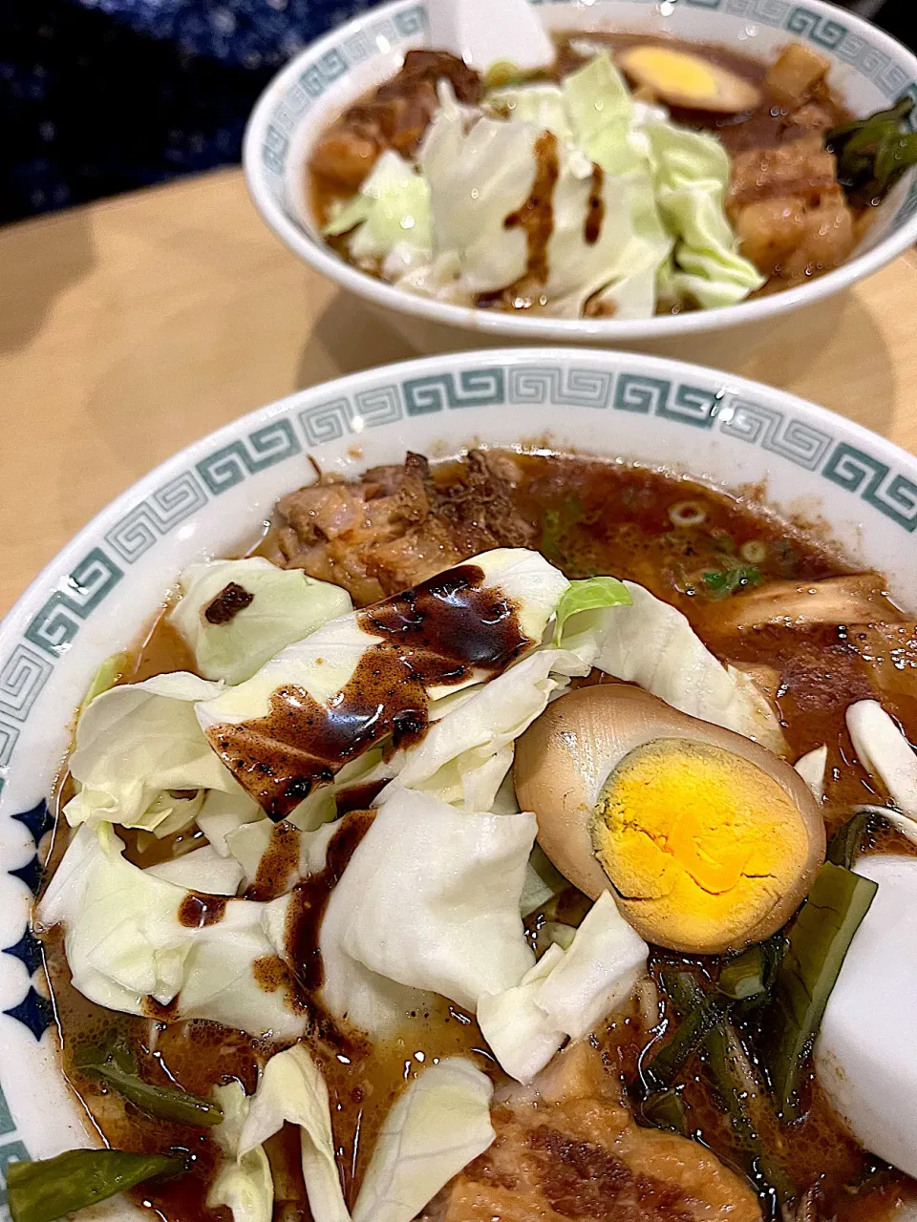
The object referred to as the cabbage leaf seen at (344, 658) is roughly 6 cm long.
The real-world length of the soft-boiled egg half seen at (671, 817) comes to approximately 5 cm.
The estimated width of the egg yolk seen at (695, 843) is 3 cm.
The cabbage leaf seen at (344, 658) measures 4 cm across.
